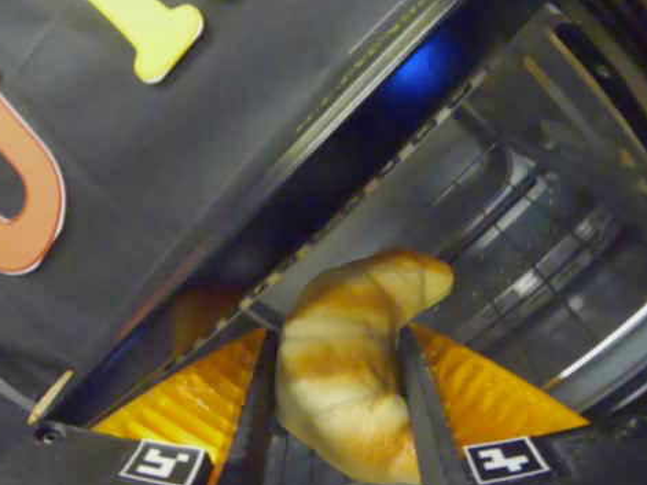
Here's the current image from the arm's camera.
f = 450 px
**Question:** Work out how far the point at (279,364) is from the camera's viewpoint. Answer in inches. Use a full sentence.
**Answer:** From the lens, the point at (279,364) is about 5.0 inches away.

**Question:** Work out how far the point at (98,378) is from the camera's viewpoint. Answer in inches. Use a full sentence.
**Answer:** From the lens, the point at (98,378) is about 6.2 inches away.

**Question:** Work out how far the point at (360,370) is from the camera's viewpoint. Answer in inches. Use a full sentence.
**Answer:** From the lens, the point at (360,370) is about 4.8 inches away.

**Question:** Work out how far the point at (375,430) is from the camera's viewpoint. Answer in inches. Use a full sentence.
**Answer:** From the lens, the point at (375,430) is about 4.4 inches away.

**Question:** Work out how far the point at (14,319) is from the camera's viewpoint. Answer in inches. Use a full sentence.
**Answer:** From the lens, the point at (14,319) is about 24.3 inches away.

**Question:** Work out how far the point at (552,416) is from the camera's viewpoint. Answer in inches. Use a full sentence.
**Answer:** From the lens, the point at (552,416) is about 3.5 inches away.

